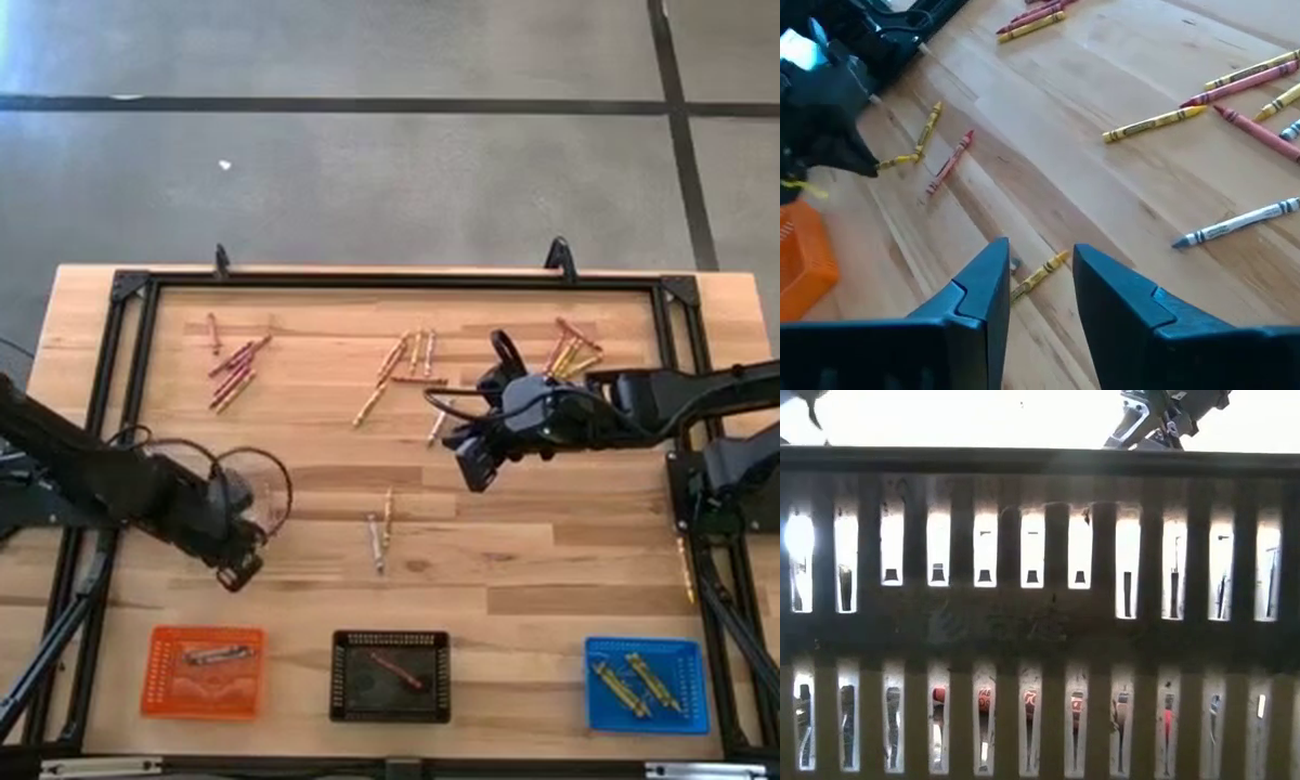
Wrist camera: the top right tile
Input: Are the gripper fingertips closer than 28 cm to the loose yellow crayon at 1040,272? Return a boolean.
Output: true
